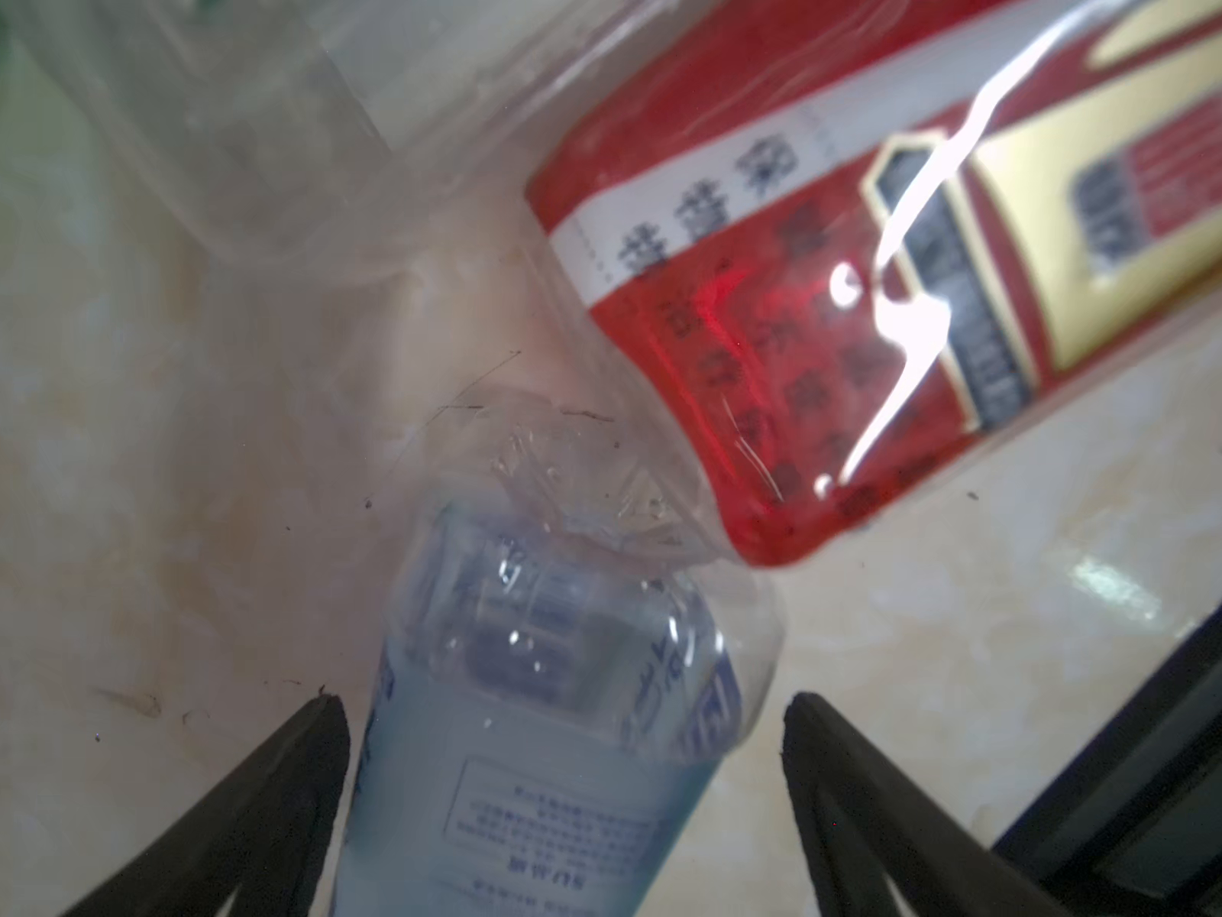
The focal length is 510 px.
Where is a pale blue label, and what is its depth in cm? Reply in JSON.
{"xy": [531, 779], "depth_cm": 7.2}
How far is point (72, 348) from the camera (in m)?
0.121
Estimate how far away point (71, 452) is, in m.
0.130
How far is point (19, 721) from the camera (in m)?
0.165
